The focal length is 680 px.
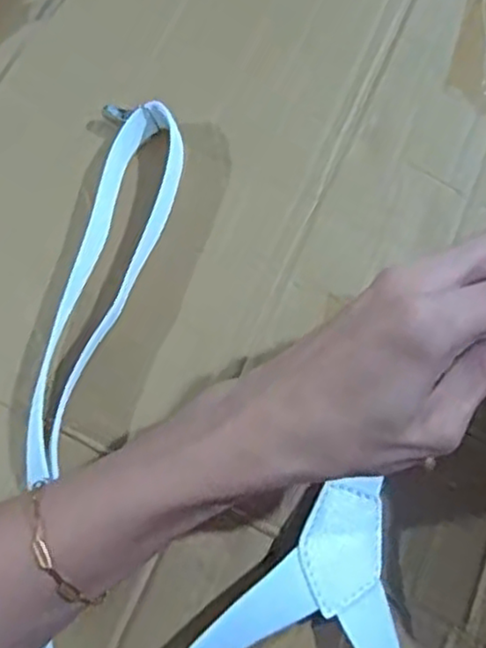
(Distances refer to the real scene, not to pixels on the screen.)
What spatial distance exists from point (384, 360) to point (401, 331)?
1.2cm

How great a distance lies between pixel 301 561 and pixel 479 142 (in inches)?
9.73

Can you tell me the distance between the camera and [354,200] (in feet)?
1.257

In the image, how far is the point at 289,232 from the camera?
1.251 feet

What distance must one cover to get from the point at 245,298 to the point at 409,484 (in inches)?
4.86

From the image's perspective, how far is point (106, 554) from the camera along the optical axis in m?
0.275

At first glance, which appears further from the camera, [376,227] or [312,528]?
[376,227]

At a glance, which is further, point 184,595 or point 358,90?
point 358,90

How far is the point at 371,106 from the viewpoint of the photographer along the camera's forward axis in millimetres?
399

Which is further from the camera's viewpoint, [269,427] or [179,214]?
[179,214]

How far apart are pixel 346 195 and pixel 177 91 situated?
0.400 feet

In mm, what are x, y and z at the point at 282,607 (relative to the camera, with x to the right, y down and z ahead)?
(17, 123, 319)

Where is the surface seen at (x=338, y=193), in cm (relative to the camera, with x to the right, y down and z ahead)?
(5.5, -7.5, 38.5)

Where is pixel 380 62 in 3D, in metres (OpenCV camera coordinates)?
(0.085, -0.161, 0.406)

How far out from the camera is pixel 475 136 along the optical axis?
1.282ft

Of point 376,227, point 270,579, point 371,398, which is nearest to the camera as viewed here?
point 371,398

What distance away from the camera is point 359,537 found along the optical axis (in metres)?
0.331

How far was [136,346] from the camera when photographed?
36.6 centimetres

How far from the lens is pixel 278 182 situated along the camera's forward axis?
389 millimetres

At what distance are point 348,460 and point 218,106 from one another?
0.237 metres

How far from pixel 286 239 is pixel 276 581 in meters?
0.172

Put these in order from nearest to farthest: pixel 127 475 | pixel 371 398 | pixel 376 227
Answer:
pixel 371 398, pixel 127 475, pixel 376 227

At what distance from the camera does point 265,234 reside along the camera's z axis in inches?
15.00
